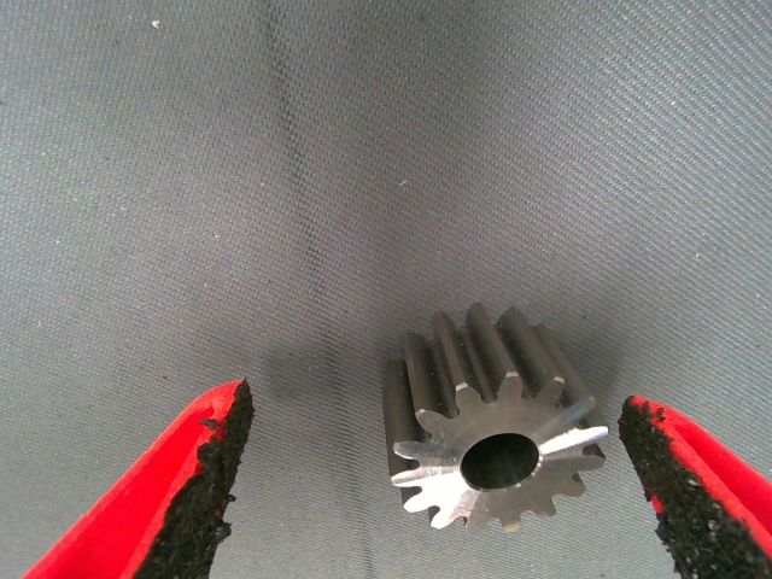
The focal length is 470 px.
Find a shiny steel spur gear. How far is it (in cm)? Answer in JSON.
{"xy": [495, 427], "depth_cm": 8.0}
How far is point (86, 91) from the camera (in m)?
0.08
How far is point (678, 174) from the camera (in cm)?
9.1
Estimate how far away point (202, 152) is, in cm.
8.2
